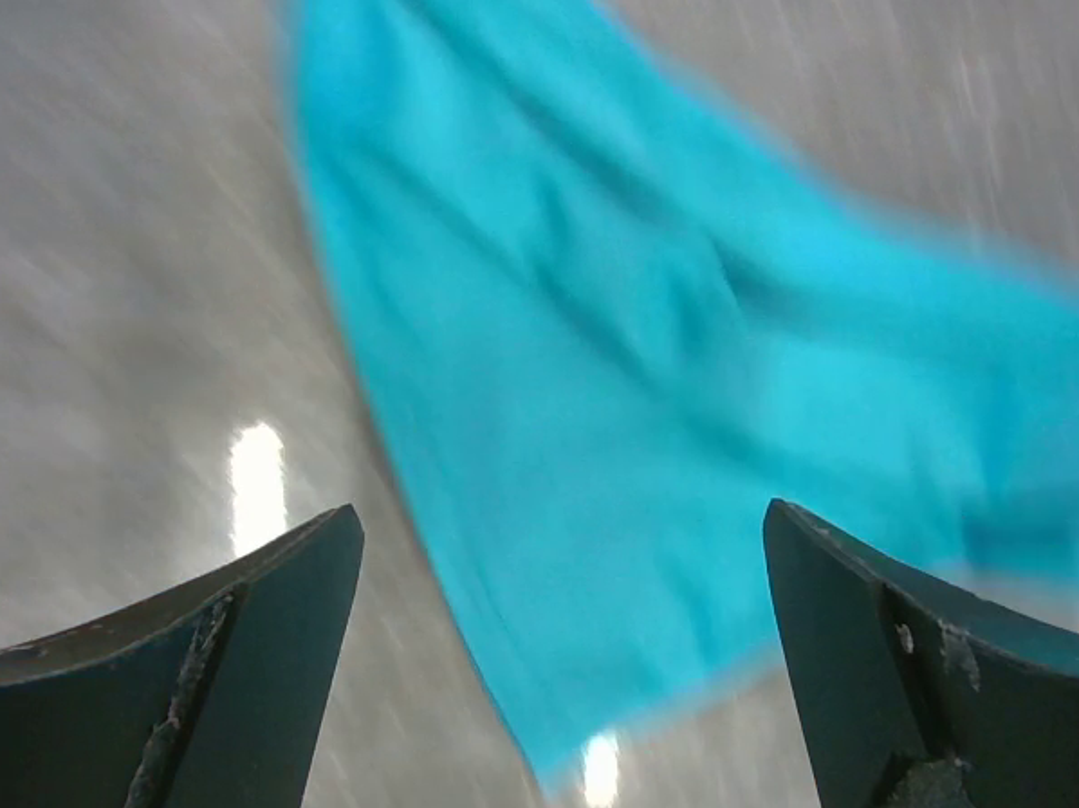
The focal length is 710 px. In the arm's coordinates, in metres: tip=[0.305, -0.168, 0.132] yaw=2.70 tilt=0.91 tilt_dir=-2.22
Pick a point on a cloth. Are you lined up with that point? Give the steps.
Cloth: at (627, 329)
Spot straight below the gripper: (484, 486)
Offset right in the image ≈ 0.057 m
Offset up in the image ≈ 0.060 m
Image right, in the arm's axes = (cos(yaw), sin(yaw)) = (cos(2.70), sin(2.70)) = (-0.904, 0.427)
Image up, in the arm's axes = (-sin(yaw), cos(yaw)) = (-0.427, -0.904)
Move = offset right * image right + offset up * image up = 0.057 * (-0.904, 0.427) + 0.060 * (-0.427, -0.904) = (-0.077, -0.030) m
New position = tip + move = (0.305, -0.168) + (-0.077, -0.030) = (0.228, -0.198) m
Length of the move = sqrt((-0.077)^2 + (-0.030)^2) = 0.083 m
Lined up (within 0.02 m)? 0.083 >= 0.02, so no
